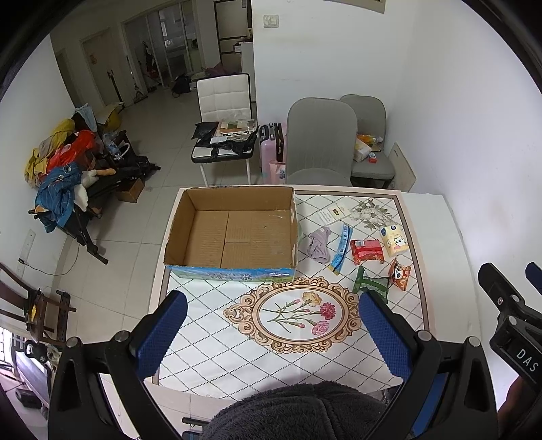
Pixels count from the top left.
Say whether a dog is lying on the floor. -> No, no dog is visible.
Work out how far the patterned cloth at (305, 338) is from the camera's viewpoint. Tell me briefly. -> It's about 484 mm away.
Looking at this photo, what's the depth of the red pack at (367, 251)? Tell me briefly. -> I'd say 578 mm.
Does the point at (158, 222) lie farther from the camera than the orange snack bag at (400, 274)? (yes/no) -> yes
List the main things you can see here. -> There is an open cardboard box, several small packets and a cloth on a table with a floral cover, plus chairs, a pile of clothes and black gripper parts.
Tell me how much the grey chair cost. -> Can't tell from the photo.
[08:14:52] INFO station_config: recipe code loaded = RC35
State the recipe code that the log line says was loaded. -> The recipe code loaded was RC35.
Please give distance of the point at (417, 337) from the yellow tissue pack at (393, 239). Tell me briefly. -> Approximately 608 mm.
